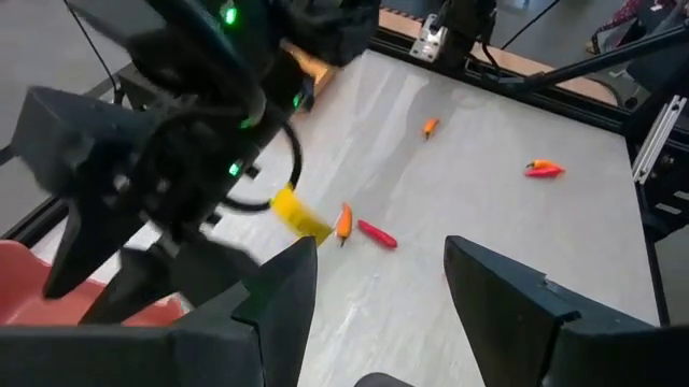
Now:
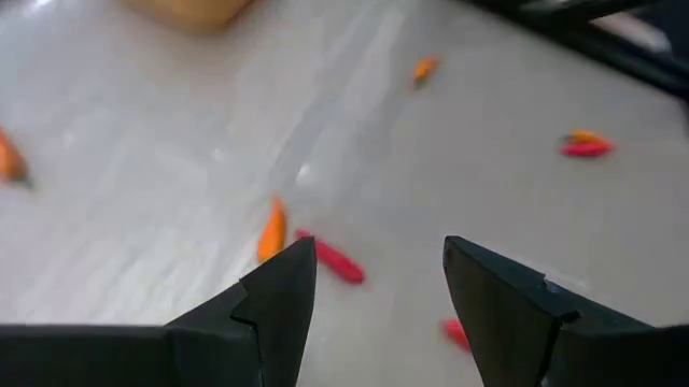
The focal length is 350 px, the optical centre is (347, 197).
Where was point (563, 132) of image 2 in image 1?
[527, 161]
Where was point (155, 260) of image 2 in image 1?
[283, 234]
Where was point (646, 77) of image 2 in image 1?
[594, 123]
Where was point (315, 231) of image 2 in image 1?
[367, 221]
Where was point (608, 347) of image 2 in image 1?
on the gripper
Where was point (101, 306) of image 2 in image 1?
[259, 255]
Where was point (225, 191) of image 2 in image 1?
[315, 199]
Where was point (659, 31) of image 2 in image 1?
[608, 89]
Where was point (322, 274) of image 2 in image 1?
[372, 243]
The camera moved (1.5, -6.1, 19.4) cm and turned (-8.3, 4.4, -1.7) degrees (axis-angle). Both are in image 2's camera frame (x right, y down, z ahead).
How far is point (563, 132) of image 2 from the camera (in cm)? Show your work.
Same point in image 1: (527, 161)
Lens distortion: small
Corrected for the turn = (527, 161) rotated by (8.3, -4.4, 1.7) degrees = (500, 116)
Parallax in x = 500 − 563 = -63 px
Pixels from centre = 500 − 347 = 153 px
Depth = (focal length × move right − pixels from centre × move ahead) ÷ parallax = (350 × 1.5 − 153 × 19.4) ÷ (-63) = (525 − 2968.2) ÷ (-63) = -2443.2 ÷ (-63) = 38.8 cm
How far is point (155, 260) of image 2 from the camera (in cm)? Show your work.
Same point in image 1: (283, 234)
Lens distortion: small
Corrected for the turn = (283, 234) rotated by (8.3, -4.4, 1.7) degrees = (255, 181)
Parallax in x = 255 − 155 = 100 px
Pixels from centre = 255 − 347 = -92 px
Depth = (focal length × move right − pixels from centre × move ahead) ÷ parallax = (350 × 1.5 − (-92) × 19.4) ÷ 100 = (525 − (-1784.8)) ÷ 100 = 2309.8 ÷ 100 = 23.1 cm
